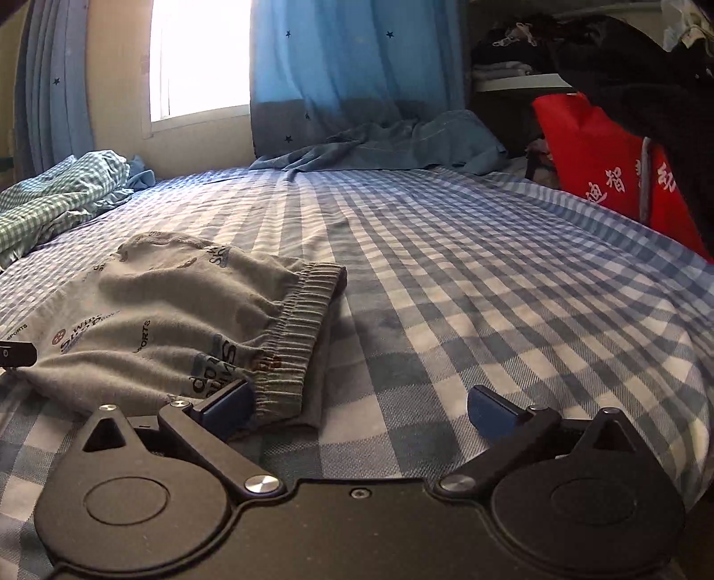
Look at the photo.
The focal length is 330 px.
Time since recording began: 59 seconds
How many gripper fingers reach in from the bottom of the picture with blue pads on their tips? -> Two
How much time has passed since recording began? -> It has been 59 seconds since recording began.
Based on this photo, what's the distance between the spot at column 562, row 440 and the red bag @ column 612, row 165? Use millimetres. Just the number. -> 596
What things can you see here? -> I can see a black gripper, a grey printed garment, checked fabric, blue curtains, a bright window, a red item with white characters and a shelf with dark clothes.
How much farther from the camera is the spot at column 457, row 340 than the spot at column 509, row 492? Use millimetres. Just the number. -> 156
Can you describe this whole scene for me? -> A black two-fingered gripper is held over a surface covered in checked fabric, with a folded grey garment with printed lettering lying on the left. Behind it, daylight comes through a window beside blue curtains. A shelf of dark clothes and a red item with white characters are on the right.
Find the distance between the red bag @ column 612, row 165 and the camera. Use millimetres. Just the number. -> 425
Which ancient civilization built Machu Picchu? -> The Inca
